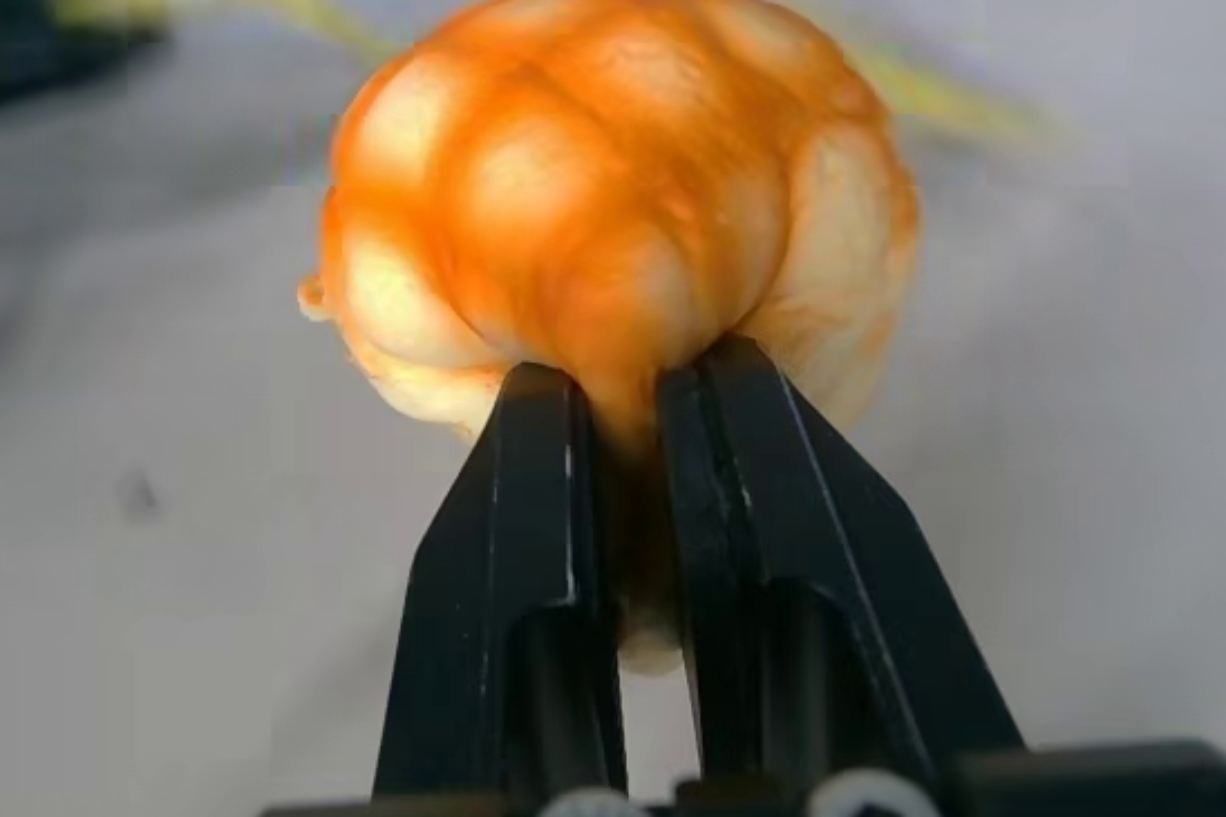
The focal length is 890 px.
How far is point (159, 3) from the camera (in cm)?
18.1
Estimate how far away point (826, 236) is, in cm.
9.1
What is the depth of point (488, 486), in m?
0.071
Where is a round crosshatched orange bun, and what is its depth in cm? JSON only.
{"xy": [614, 171], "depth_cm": 7.8}
